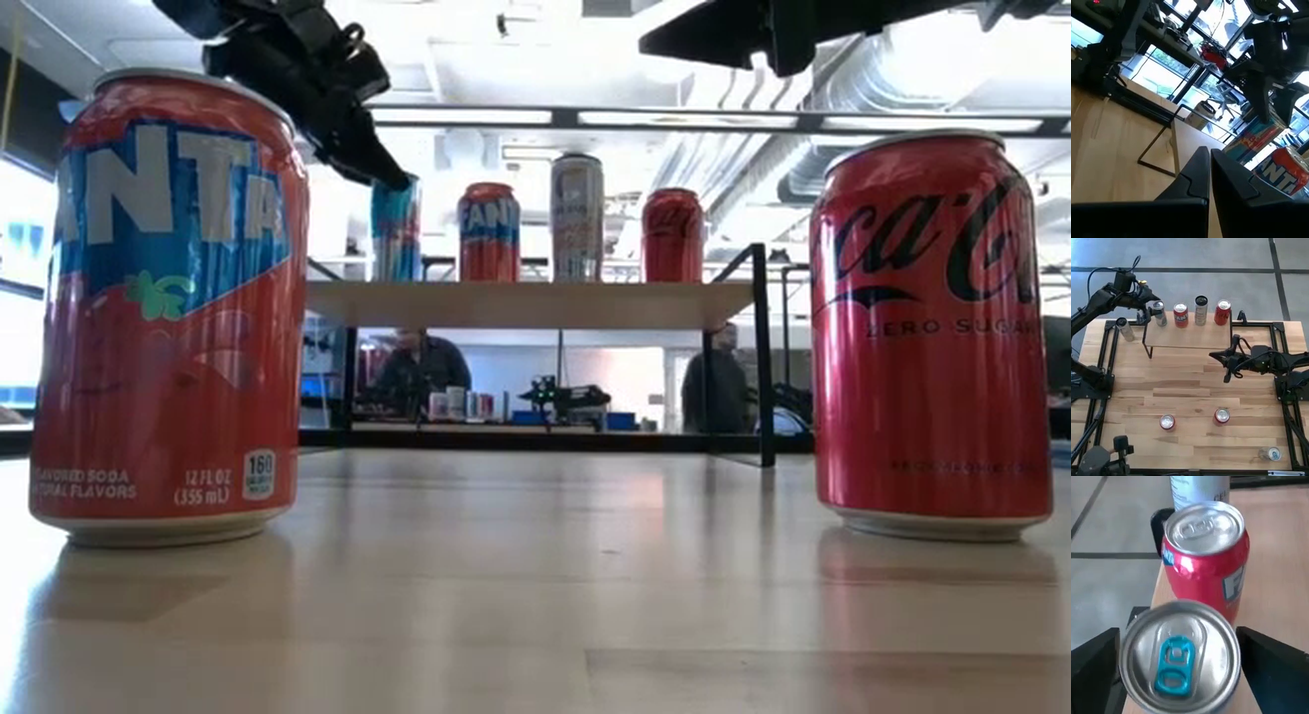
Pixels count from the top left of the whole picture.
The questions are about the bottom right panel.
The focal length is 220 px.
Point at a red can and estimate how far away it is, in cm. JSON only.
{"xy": [1207, 556], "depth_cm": 14.2}
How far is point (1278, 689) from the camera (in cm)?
7.5
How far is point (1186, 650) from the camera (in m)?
0.087
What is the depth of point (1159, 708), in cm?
7.8
